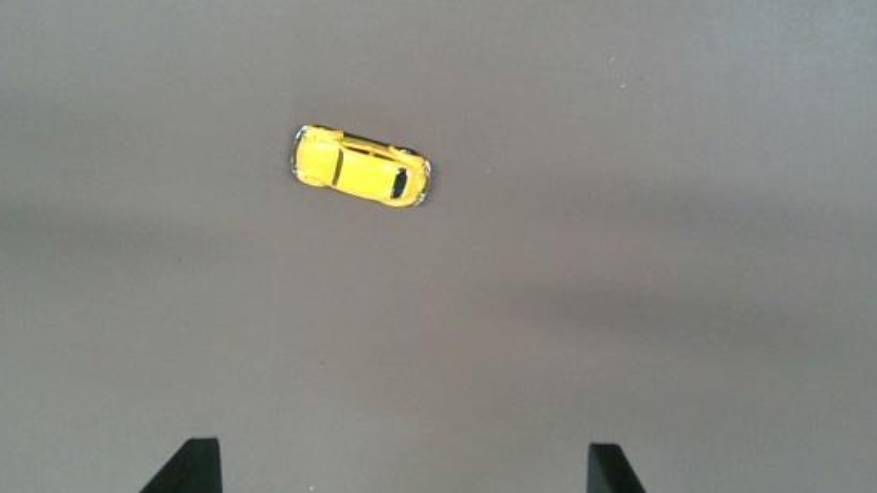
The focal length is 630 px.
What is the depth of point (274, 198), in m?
0.523
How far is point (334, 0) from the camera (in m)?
0.478
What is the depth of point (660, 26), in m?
0.486
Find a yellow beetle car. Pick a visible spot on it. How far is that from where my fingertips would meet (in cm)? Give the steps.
Where the fingertips would meet: at (409, 456), depth ≈ 16.4 cm
Yellow beetle car: at (352, 163), depth ≈ 48.1 cm
Forward = object depth - fingertip depth = 48.1 - 16.4 = 31.7 cm
Right of the fingertips ≈ -6.5 cm
Down from the fingertips ≈ -11.1 cm
Total distance = sqrt(forward^2 + right^2 + down^2) = sqrt(31.7^2 + (-6.5)^2 + (-11.1)^2) = 34.2 cm
